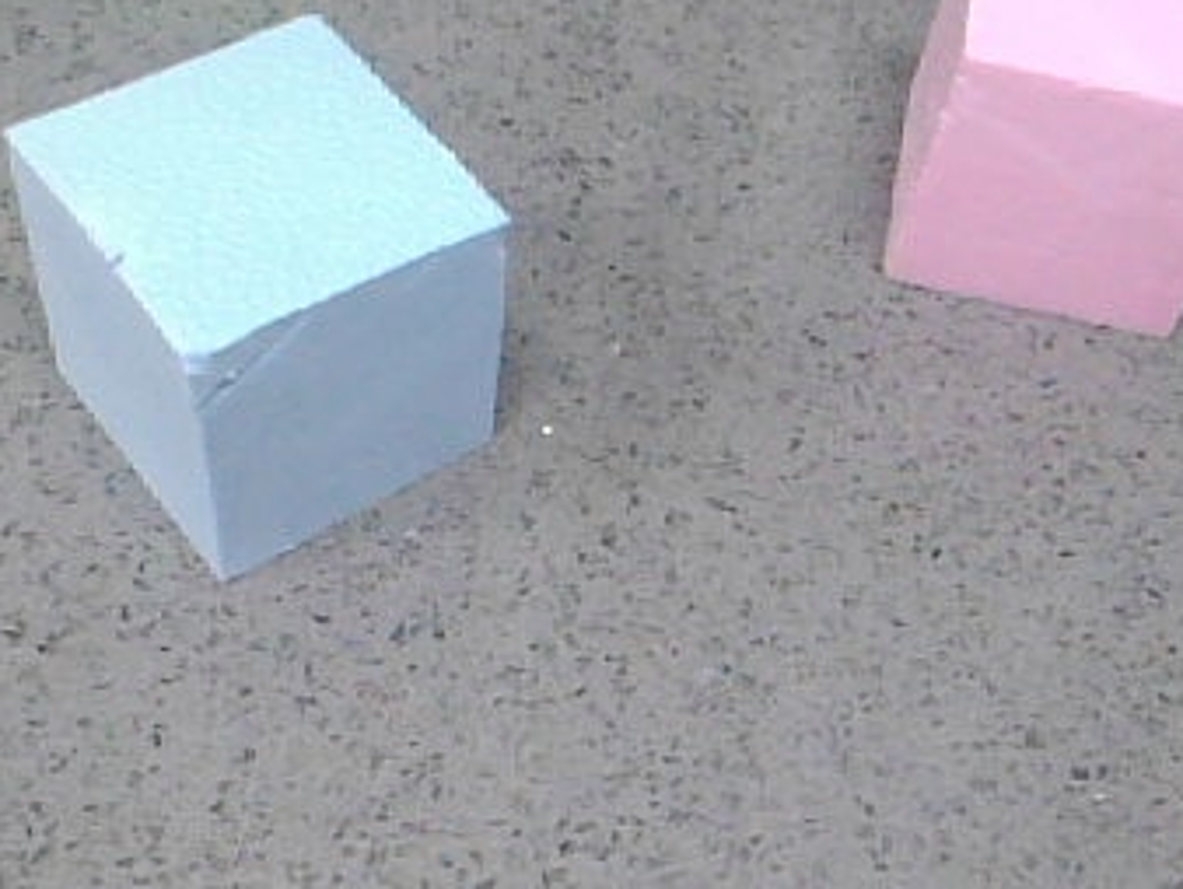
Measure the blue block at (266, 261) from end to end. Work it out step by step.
Physical size ≈ 8.1 cm
Edges: (162, 72), (392, 489)
Apparent size = √((392 − 162)² + (489 − 72)²) = 476 px
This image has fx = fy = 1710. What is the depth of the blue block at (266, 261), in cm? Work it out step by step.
Depth = focal length × physical size ÷ apparent size = 1710 × 8.1 ÷ 476 = 29.1 cm
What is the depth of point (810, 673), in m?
0.309
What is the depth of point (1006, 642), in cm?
31.8
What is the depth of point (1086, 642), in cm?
32.0
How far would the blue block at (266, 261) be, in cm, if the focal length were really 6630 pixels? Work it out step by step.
Depth = focal length × physical size ÷ apparent size = 6630 × 8.1 ÷ 476 = 112.8 cm
